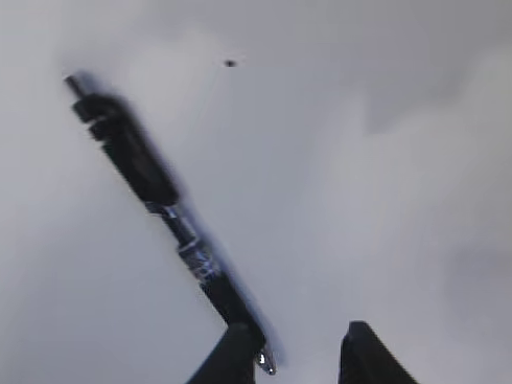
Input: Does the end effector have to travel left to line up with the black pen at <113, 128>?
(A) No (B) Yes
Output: B
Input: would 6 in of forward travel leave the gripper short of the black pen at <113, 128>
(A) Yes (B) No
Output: B
